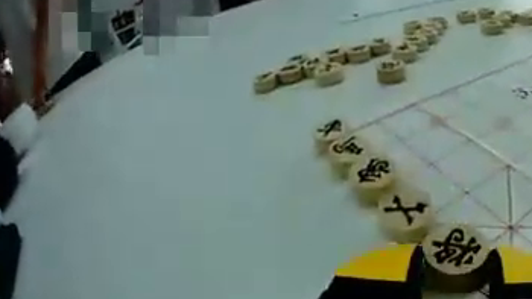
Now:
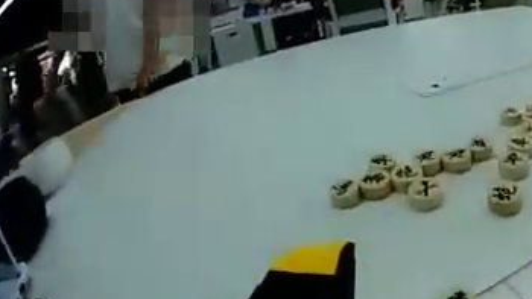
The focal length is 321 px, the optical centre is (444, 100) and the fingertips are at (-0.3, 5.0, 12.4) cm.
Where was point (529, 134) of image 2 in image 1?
[423, 34]
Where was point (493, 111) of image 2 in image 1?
[400, 25]
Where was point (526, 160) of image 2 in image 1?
[416, 49]
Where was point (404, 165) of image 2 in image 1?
[314, 57]
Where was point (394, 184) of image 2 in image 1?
[304, 71]
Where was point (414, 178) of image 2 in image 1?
[320, 64]
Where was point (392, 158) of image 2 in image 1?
[306, 55]
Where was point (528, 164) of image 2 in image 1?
[417, 53]
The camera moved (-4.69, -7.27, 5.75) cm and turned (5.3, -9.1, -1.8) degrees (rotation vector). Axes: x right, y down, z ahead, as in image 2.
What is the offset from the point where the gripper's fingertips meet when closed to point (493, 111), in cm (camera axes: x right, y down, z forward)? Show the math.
Same point in image 1: (400, 25)
Lens distortion: small
Corrected for the turn = (400, 25) rotated by (-5.3, 9.1, 1.8) degrees = (453, 56)
Parallax in y = 56 - 111 = -55 px
Pixels from centre = 56 - 100 = -44 px
Depth = (focal length × move down - pixels from centre × move ahead) / parallax = (321 × (-7.27) - (-44) × 5.75) / (-55) = (-2333.67 - (-253)) / (-55) = -2080.67 / (-55) = 37.8 cm
Right of the camera = (x - centre x) × depth / focal length = (493 - 444) × 37.8 / 321 = 5.8 cm
Down from the camera = (y - centre y) × depth / focal length = (111 - 100) × 37.8 / 321 = 1.3 cm
From the fingertips = (right, down, depth) - fingertips = (5.8, 1.3, 37.8) - (-0.3, 5.0, 12.4) = (6.1, -3.7, 25.4) cm
If I closed now, would that point be between the fingertips? no
